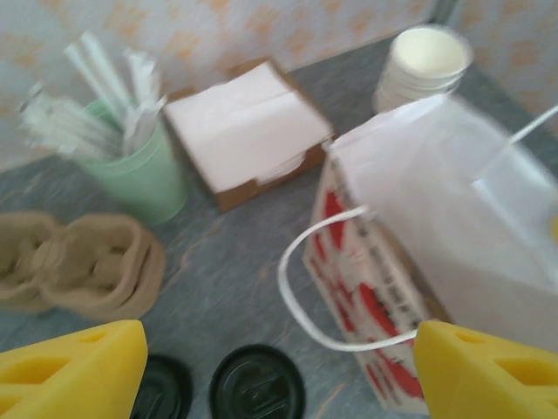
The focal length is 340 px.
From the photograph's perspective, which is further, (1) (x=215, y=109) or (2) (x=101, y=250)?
(1) (x=215, y=109)

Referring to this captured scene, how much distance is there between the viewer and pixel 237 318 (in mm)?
448

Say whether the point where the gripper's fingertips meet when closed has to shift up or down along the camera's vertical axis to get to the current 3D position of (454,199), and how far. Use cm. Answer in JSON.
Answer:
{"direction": "up", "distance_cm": 4.5}

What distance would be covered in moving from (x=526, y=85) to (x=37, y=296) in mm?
867

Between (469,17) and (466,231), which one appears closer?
(466,231)

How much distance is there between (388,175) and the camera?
1.141ft

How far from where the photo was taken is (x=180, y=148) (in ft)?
1.857

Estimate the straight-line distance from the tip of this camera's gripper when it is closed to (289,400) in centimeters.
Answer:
24.1

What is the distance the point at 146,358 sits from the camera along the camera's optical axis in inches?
3.77

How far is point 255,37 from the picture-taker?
1.975 ft

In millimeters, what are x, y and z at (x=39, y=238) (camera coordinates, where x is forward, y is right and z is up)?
(416, -288, -35)

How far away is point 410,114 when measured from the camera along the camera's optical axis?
10.84 inches

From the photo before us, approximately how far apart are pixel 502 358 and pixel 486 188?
0.248 m

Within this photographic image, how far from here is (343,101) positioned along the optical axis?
62.6cm

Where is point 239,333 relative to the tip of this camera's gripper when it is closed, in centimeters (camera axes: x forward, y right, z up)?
(34.5, -4.7, -12.2)

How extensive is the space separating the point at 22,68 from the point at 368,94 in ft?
1.803

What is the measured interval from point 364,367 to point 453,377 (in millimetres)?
377

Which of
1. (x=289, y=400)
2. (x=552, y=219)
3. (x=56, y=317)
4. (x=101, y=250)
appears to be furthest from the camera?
(x=56, y=317)

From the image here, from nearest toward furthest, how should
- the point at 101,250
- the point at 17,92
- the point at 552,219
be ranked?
the point at 552,219 → the point at 101,250 → the point at 17,92

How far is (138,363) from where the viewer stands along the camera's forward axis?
9.0 centimetres

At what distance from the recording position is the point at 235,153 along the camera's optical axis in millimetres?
516

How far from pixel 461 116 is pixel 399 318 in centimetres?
16.7

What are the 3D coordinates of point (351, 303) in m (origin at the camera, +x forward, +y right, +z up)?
(0.343, 0.077, -0.093)

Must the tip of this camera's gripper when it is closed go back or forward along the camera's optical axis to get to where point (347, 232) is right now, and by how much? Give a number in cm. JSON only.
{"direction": "forward", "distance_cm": 17.9}

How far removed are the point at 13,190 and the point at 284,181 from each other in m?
0.430

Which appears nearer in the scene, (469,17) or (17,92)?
(17,92)

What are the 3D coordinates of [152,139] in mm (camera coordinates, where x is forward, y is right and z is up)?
(392, -141, 81)
